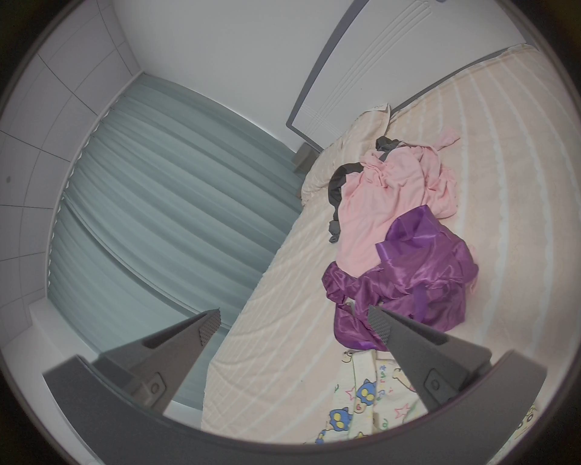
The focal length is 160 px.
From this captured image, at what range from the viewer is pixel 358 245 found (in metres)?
0.308

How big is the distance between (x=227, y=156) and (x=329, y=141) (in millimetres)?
860

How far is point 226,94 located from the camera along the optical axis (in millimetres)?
1011

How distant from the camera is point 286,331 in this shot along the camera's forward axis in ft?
1.436

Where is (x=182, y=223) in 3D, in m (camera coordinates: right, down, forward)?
(-0.879, -0.073, 1.134)

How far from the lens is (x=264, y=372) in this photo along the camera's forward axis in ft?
1.268

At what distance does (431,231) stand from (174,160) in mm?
1633

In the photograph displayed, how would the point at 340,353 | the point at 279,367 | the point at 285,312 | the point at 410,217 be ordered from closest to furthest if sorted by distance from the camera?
the point at 410,217
the point at 340,353
the point at 279,367
the point at 285,312

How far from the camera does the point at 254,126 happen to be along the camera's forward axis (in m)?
1.269

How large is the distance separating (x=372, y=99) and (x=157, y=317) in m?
2.196

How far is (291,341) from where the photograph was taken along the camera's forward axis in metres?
0.391

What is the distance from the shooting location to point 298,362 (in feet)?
1.041

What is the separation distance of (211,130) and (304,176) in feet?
3.268

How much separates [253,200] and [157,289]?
1169 millimetres

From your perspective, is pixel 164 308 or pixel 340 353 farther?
pixel 164 308

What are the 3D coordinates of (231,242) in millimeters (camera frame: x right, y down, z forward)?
(-476, 78, 1248)

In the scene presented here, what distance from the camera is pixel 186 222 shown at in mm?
1143

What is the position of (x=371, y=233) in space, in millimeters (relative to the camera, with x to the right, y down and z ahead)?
(162, 1, 290)

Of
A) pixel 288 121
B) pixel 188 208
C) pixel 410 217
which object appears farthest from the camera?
pixel 188 208

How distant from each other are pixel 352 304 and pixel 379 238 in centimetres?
14.1

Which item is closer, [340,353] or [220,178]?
[340,353]

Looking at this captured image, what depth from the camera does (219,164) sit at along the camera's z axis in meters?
1.210

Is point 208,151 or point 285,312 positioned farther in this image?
point 208,151
